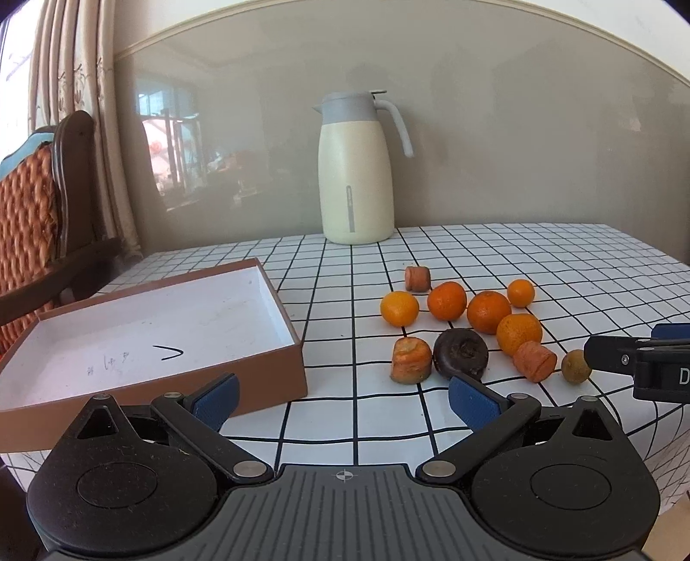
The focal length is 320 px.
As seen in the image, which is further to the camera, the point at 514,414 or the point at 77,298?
the point at 77,298

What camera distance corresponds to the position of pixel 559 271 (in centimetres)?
38.7

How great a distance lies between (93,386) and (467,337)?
335 mm

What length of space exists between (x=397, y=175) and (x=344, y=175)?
17.3 centimetres

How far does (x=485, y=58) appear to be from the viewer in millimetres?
505

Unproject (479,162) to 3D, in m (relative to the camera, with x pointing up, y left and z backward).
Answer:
(0.292, -0.290, -0.608)

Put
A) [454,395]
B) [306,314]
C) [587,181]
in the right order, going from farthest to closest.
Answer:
[587,181] → [306,314] → [454,395]

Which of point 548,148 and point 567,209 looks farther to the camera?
point 567,209

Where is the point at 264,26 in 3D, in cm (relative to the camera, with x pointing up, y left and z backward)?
(58.0, 17.2, -48.9)

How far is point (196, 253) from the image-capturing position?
0.616m

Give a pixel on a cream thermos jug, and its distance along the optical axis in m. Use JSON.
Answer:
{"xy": [356, 171], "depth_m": 0.502}

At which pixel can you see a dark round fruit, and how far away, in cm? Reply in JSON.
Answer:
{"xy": [460, 357], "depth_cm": 21.4}

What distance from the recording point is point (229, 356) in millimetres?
274

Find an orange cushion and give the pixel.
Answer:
(39, 207)

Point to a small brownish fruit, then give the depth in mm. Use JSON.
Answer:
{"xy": [576, 367], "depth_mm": 187}

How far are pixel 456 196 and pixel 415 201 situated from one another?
0.302 ft

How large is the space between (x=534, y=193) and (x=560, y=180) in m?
0.087

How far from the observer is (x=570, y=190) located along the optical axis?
24.13 inches

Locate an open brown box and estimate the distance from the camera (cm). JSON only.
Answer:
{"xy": [276, 384], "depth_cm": 21.0}

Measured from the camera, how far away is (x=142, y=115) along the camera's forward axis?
22.10 inches

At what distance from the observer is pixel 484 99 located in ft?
1.797

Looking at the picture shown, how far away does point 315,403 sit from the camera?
0.218 meters
